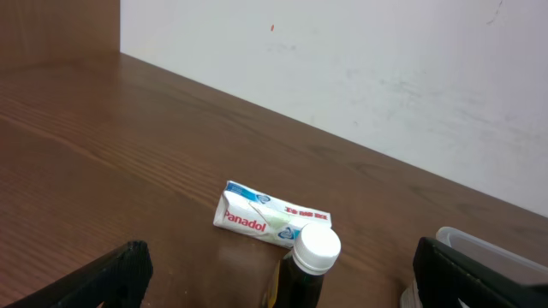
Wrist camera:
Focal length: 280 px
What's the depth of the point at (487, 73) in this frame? around 496 mm
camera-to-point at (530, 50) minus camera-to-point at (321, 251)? around 285 mm
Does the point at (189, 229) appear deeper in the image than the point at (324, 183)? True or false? false
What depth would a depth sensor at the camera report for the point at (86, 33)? around 586 mm
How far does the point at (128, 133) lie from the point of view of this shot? around 419 mm
